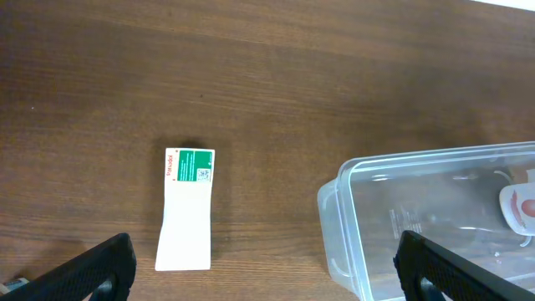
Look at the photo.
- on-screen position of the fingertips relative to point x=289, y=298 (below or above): Above
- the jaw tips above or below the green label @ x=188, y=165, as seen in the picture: Below
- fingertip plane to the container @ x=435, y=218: 20.0 centimeters
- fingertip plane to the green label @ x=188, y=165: 17.5 centimeters
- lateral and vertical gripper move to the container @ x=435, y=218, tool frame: Right: 21.3 centimeters / down: 15.6 centimeters
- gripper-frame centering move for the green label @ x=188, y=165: Left: 8.2 centimeters / down: 6.5 centimeters
